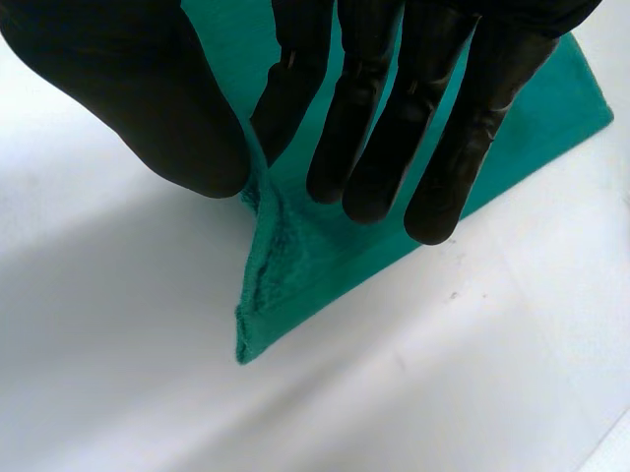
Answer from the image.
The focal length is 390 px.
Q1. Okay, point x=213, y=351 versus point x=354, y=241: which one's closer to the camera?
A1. point x=213, y=351

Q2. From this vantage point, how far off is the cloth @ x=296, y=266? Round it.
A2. 20 centimetres

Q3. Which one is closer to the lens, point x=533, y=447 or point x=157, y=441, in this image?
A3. point x=157, y=441

